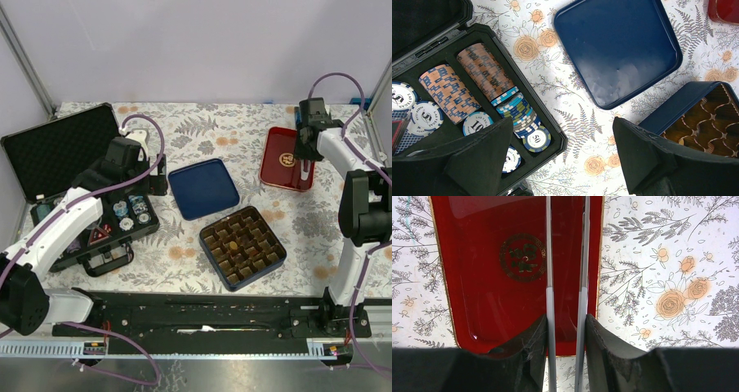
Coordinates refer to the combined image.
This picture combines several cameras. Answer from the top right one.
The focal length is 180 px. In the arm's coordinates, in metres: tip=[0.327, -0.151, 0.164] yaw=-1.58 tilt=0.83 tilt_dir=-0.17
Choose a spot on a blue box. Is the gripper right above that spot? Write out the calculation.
Blue box: pixel (674, 107)
Spot straight below the gripper: (549, 106)
Gap right in the image: about 0.211 m
Gap up in the image: about -0.001 m
Image right, in the arm's axes = (cos(yaw), sin(yaw)) = (cos(-1.58), sin(-1.58)) = (-0.009, -1.000)
Image up, in the arm's axes = (-sin(yaw), cos(yaw)) = (1.000, -0.009)
Move = gap right * image right + gap up * image up = 0.211 * (-0.009, -1.000) + (-0.001) * (1.000, -0.009) = (-0.003, -0.211) m
Goal = tip + move = (0.327, -0.151) + (-0.003, -0.211) = (0.324, -0.362) m
Distance to move = sqrt((-0.003)^2 + (-0.211)^2) = 0.211 m
Lined up (within 0.02 m)? 0.211 >= 0.02, so no
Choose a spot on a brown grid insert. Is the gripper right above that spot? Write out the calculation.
Brown grid insert: pixel (707, 122)
Spot straight below the gripper: (549, 106)
Gap right in the image: about 0.281 m
Gap up in the image: about -0.030 m
Image right, in the arm's axes = (cos(yaw), sin(yaw)) = (cos(-1.58), sin(-1.58)) = (-0.009, -1.000)
Image up, in the arm's axes = (-sin(yaw), cos(yaw)) = (1.000, -0.009)
Move = gap right * image right + gap up * image up = 0.281 * (-0.009, -1.000) + (-0.030) * (1.000, -0.009) = (-0.033, -0.281) m
Goal = tip + move = (0.327, -0.151) + (-0.033, -0.281) = (0.294, -0.432) m
Distance to move = sqrt((-0.033)^2 + (-0.281)^2) = 0.283 m
Lined up (within 0.02 m)? 0.283 >= 0.02, so no
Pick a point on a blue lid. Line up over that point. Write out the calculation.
Blue lid: pixel (617, 49)
Spot straight below the gripper: (549, 106)
Gap right in the image: about 0.118 m
Gap up in the image: about 0.099 m
Image right, in the arm's axes = (cos(yaw), sin(yaw)) = (cos(-1.58), sin(-1.58)) = (-0.009, -1.000)
Image up, in the arm's axes = (-sin(yaw), cos(yaw)) = (1.000, -0.009)
Move = gap right * image right + gap up * image up = 0.118 * (-0.009, -1.000) + 0.099 * (1.000, -0.009) = (0.098, -0.119) m
Goal = tip + move = (0.327, -0.151) + (0.098, -0.119) = (0.425, -0.270) m
Distance to move = sqrt(0.098^2 + (-0.119)^2) = 0.154 m
Lined up before moving (within 0.02 m)? 0.154 >= 0.02, so no
